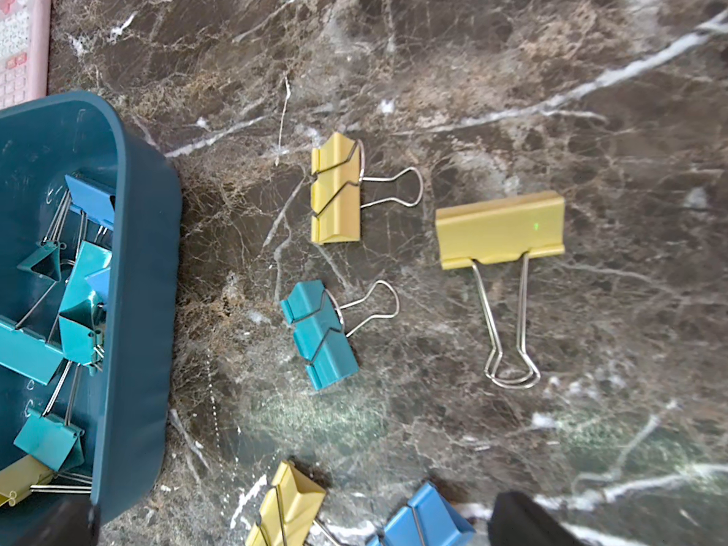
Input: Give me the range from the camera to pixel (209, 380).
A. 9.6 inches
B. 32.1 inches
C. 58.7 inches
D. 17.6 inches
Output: A
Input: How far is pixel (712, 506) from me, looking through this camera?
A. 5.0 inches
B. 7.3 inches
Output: B
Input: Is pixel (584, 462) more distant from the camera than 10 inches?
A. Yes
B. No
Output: B
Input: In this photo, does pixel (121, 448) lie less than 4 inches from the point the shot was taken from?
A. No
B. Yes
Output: A
